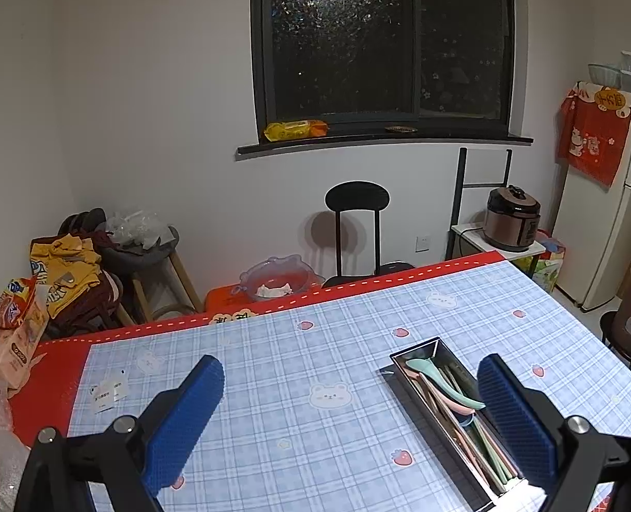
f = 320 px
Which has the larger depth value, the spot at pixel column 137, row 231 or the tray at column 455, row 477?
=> the spot at pixel column 137, row 231
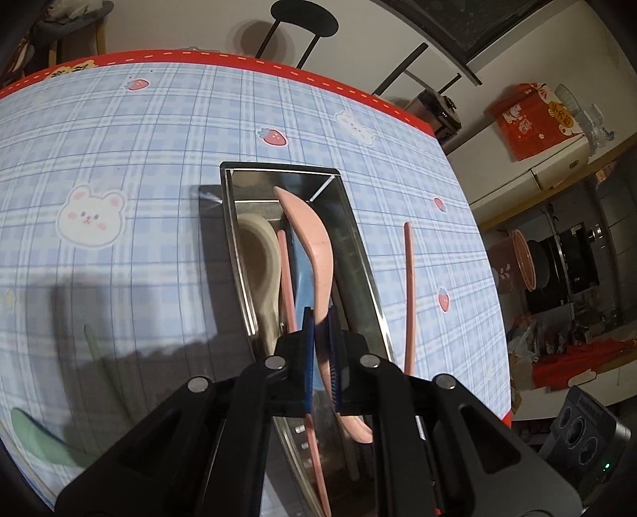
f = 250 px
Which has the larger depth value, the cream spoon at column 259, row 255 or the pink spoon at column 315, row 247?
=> the cream spoon
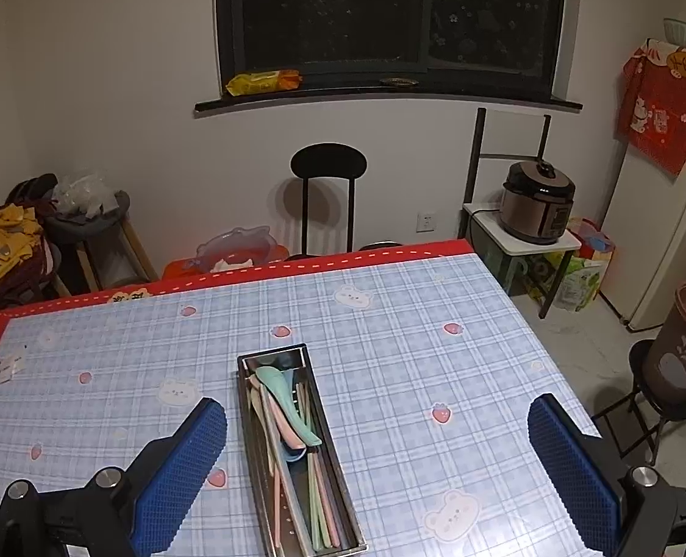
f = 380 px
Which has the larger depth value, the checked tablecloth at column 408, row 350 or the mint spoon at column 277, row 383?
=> the checked tablecloth
